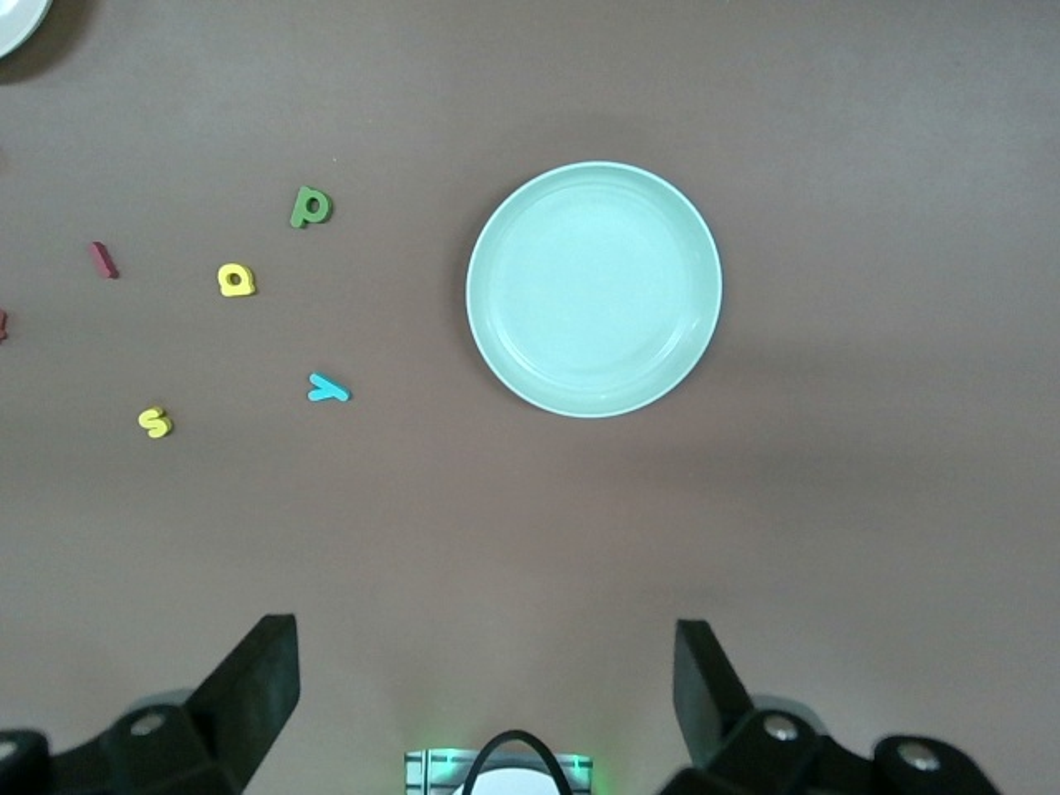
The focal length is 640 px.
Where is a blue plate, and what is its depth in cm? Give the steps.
Pixel: (593, 274)
Opposite edges: (467, 289), (721, 289)
Size in pixels = 721 - 467 = 254 px
True size ~ 19.7 cm
Distance from the camera = focal length * true size / size in pixels = 640 * 19.7 / 254 = 49.6 cm
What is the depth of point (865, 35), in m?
0.468
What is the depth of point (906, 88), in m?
0.480
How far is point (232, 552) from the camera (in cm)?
58.8
